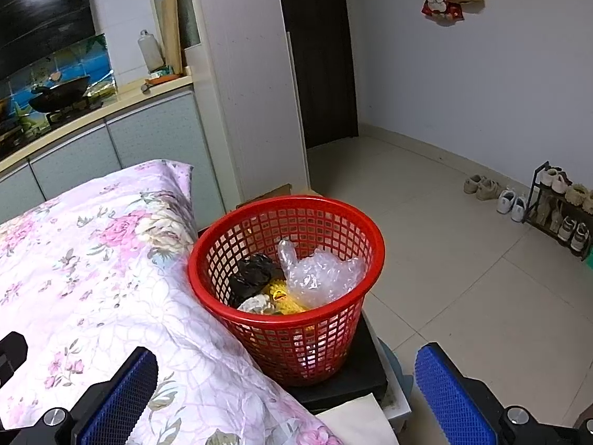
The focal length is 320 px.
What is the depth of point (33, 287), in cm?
32.5
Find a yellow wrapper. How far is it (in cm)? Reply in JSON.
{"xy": [282, 296], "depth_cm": 37.7}
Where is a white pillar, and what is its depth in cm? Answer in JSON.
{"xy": [248, 73], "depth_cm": 98.5}
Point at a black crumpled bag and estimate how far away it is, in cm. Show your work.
Position in the image: (252, 273)
Edges: (229, 290), (273, 260)
Apparent size = sqrt((273 - 229)^2 + (290 - 260)^2) = 53 px
Physical size: about 6.6 cm
Depth = focal length * physical size / apparent size = 320 * 6.6 / 53 = 39.8 cm
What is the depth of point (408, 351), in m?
0.942
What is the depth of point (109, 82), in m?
1.349
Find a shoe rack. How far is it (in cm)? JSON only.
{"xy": [561, 209], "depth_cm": 109.3}
